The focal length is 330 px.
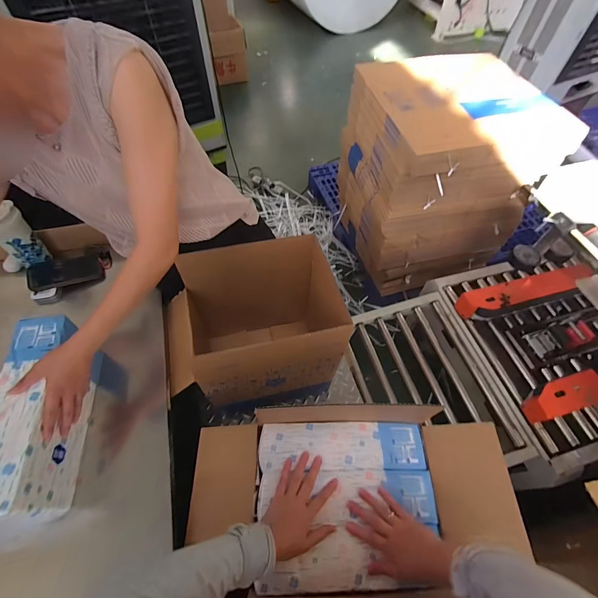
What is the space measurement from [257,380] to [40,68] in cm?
65.3

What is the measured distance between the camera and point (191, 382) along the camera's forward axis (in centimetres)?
71.3

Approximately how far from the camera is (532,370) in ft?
3.53

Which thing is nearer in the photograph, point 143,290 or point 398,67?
point 143,290

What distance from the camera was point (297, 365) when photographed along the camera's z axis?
0.76m

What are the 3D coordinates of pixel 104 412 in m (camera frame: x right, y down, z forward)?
(-0.425, 0.247, 0.713)

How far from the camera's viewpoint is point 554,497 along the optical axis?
3.484ft

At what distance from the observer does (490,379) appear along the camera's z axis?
3.482 feet

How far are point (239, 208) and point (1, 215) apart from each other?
1.683 ft

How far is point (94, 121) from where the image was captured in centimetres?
48.2

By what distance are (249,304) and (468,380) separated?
0.76 meters

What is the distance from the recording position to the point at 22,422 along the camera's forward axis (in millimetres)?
518

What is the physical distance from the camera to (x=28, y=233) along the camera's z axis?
2.584 ft

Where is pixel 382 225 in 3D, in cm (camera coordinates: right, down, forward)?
(30.4, -27.0, 119.6)

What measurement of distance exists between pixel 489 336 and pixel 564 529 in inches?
22.75

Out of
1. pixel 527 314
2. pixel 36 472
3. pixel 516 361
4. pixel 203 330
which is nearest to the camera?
pixel 36 472

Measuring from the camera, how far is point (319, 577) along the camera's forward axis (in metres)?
0.53

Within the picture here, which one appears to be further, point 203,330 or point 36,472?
point 203,330

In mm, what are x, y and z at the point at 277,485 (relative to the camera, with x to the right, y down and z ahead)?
(-39, 342, 600)

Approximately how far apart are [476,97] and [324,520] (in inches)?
58.00

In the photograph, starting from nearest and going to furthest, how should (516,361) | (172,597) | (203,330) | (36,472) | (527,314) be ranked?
(172,597) → (36,472) → (203,330) → (516,361) → (527,314)

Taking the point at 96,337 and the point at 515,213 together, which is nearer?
the point at 96,337

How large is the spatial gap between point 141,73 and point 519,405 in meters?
1.23
